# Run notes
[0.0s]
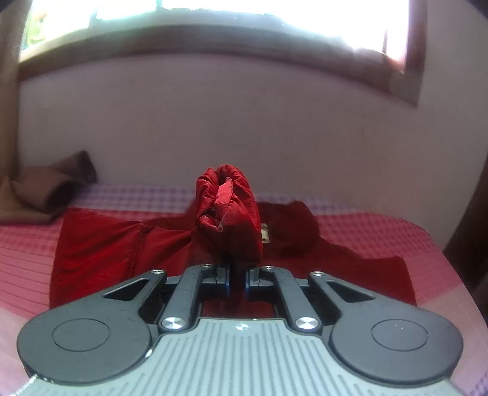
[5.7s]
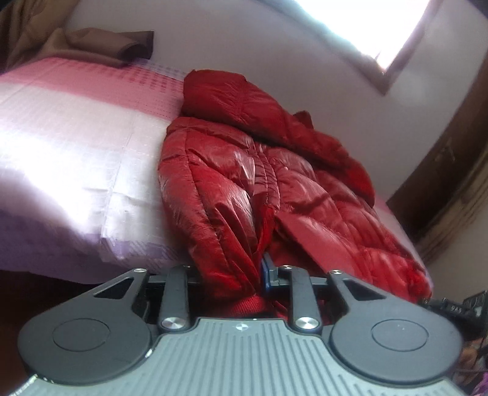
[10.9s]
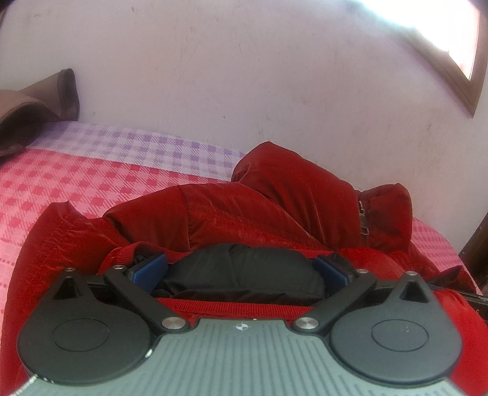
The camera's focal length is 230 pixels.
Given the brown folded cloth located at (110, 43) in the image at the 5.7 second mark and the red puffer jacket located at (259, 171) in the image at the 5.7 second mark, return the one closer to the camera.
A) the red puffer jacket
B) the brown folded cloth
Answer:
A)
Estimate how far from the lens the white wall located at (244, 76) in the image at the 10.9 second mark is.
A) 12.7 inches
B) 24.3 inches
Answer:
A)
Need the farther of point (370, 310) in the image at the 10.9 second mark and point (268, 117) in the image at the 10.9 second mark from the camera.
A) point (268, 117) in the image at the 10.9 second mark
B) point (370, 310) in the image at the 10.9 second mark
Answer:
A)
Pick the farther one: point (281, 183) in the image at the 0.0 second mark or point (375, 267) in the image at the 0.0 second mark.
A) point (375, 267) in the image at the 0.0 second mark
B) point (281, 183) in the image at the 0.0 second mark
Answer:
B)
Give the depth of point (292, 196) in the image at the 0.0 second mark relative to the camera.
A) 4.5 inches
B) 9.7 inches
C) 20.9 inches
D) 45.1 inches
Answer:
C)
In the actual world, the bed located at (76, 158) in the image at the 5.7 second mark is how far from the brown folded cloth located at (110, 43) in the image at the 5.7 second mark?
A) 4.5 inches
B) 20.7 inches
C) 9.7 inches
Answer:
B)
